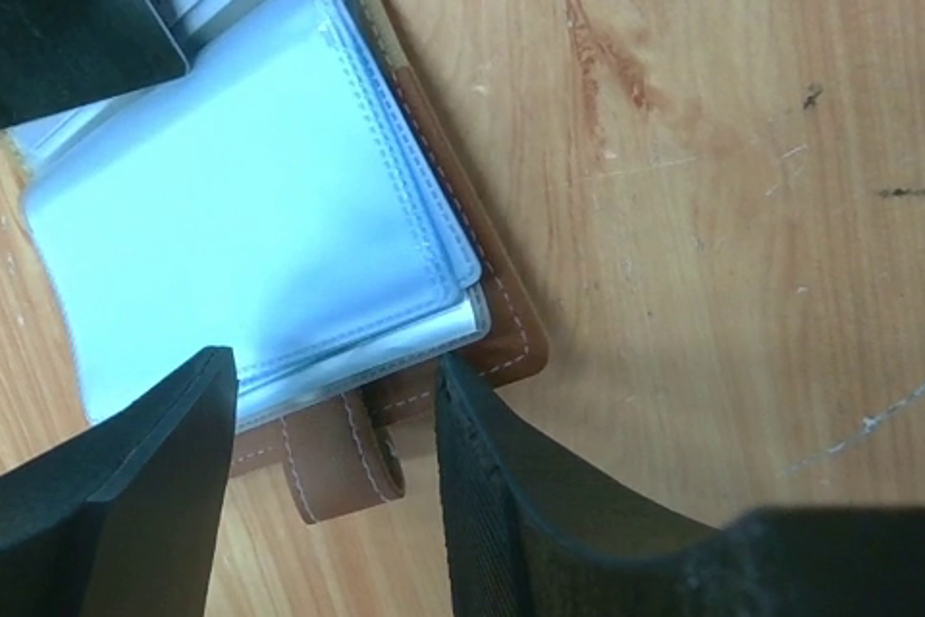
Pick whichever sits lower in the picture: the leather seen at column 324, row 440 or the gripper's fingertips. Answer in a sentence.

In the picture, the leather seen at column 324, row 440 appears lower than the gripper's fingertips.

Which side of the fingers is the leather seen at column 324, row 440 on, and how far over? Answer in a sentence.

I'd say 0.1 cm to the left.

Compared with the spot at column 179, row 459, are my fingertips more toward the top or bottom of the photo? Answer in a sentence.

The fingertips are nearer the top of the photo than the spot at column 179, row 459.

